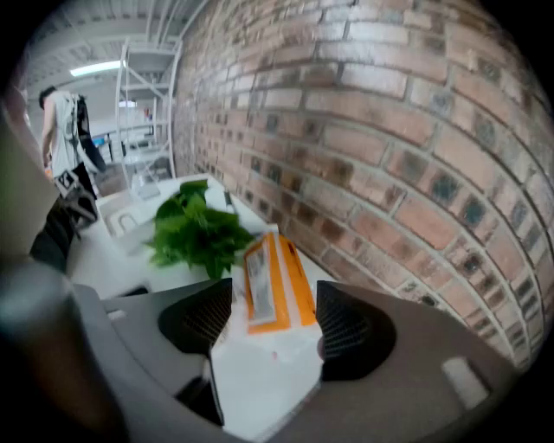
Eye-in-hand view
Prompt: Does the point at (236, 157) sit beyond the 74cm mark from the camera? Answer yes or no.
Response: No.

